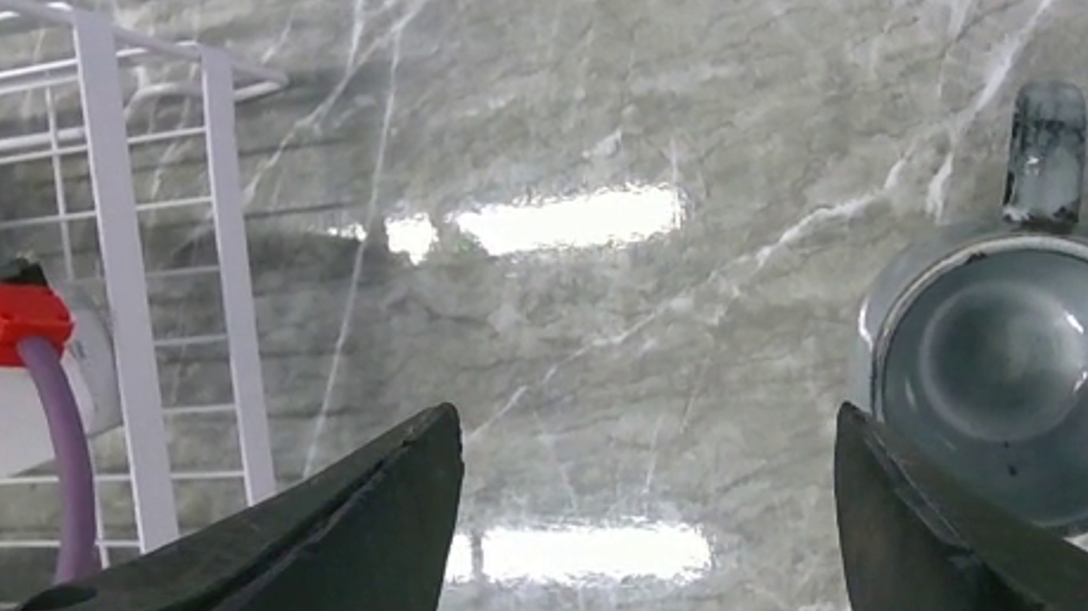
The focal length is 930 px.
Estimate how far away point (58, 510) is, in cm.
43.1
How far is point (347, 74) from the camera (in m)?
0.380
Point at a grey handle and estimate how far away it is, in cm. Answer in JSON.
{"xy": [1048, 133], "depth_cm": 24.2}
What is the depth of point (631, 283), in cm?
35.4
